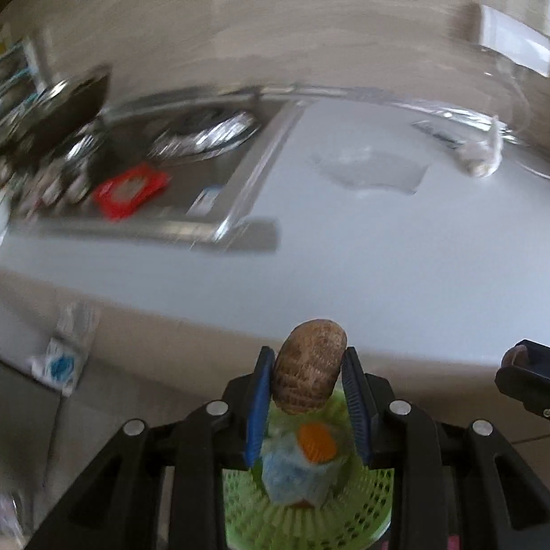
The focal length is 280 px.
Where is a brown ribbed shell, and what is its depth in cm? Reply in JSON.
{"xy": [309, 369], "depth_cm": 10.1}
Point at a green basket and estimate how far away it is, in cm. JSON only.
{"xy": [356, 516], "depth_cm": 31.3}
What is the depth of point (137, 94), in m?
0.53
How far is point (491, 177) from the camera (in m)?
0.36
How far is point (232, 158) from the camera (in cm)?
34.4
